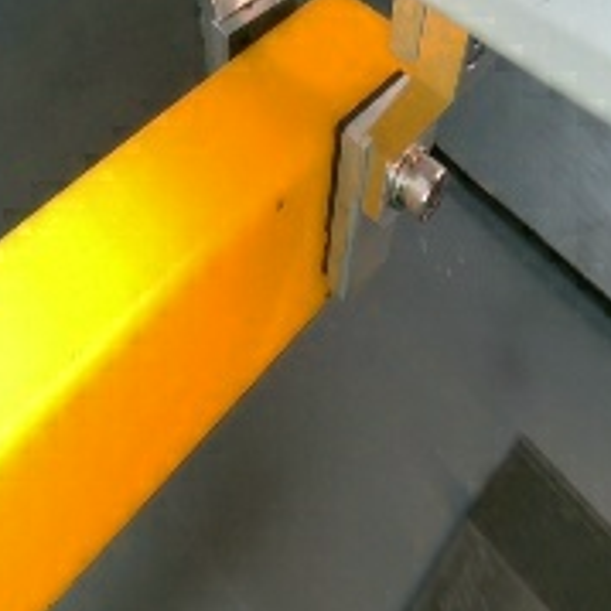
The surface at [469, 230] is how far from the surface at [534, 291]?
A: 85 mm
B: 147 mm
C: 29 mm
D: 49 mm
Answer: D
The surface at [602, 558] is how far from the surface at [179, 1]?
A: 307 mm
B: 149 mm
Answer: A
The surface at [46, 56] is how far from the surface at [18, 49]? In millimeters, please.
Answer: 13 mm
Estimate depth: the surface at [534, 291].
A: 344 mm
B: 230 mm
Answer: A
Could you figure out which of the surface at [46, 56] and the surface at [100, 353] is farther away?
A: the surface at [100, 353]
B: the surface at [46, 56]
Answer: B
